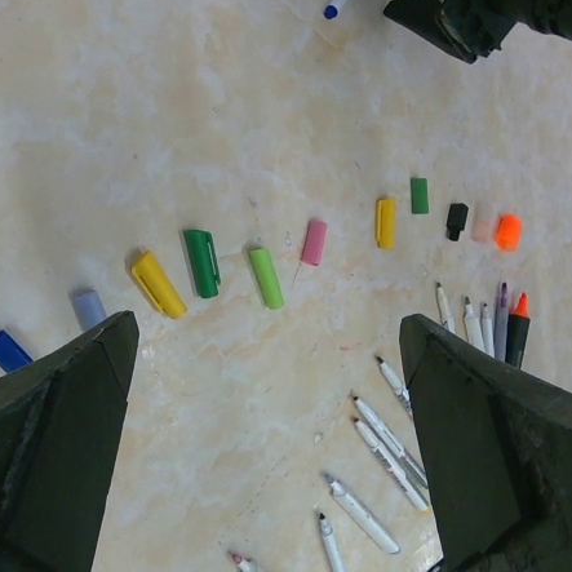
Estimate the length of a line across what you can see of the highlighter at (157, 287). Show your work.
True size ≈ 4.1 cm
Edge pixels: (139, 258), (177, 318)
Size in the image = √((177 - 139)² + (318 - 258)²) = 71 px
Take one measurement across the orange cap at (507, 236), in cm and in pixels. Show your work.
True size ≈ 3.7 cm
Edge pixels: (504, 249), (513, 214)
Size in the image = √((513 - 504)² + (249 - 214)²) = 36 px
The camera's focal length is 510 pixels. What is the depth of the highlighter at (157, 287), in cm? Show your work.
Depth = focal length · true size / size in the image = 510 · 4.1 / 71 = 29.5 cm
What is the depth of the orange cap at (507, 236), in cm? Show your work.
Depth = focal length · true size / size in the image = 510 · 3.7 / 36 = 52.4 cm
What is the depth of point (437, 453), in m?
0.117
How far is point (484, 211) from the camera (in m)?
0.503
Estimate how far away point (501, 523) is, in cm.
8.4
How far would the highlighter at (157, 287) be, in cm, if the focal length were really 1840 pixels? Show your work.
Depth = focal length · true size / size in the image = 1840 · 4.1 / 71 = 106.3 cm
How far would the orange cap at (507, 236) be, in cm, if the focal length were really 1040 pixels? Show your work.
Depth = focal length · true size / size in the image = 1040 · 3.7 / 36 = 106.9 cm
